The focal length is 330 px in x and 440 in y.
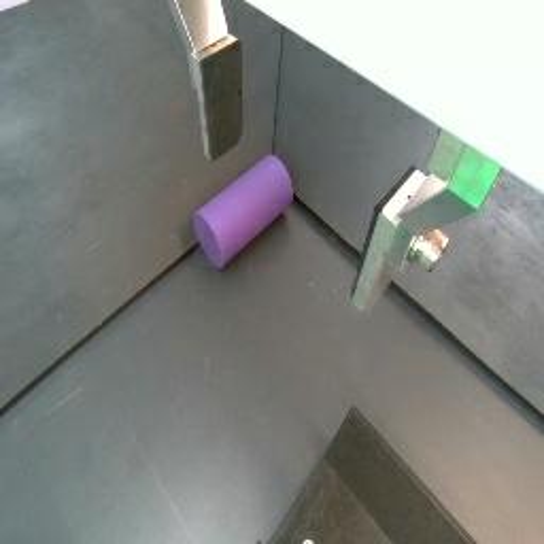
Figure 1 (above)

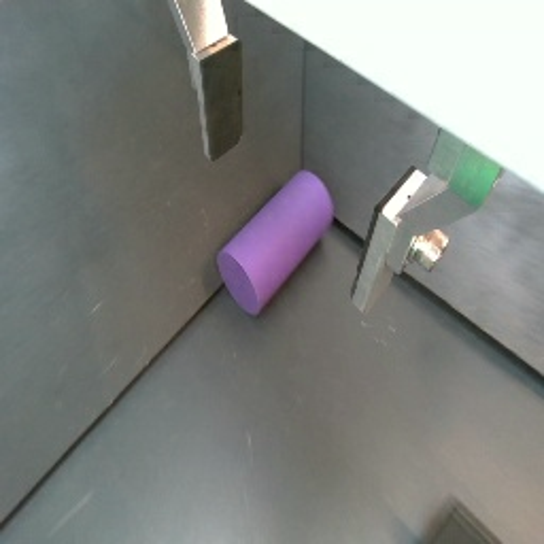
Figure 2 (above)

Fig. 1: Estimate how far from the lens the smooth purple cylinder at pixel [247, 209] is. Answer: 13.3 inches
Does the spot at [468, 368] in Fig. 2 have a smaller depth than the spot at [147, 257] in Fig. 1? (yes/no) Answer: yes
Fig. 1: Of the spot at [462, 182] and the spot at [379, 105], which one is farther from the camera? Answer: the spot at [379, 105]
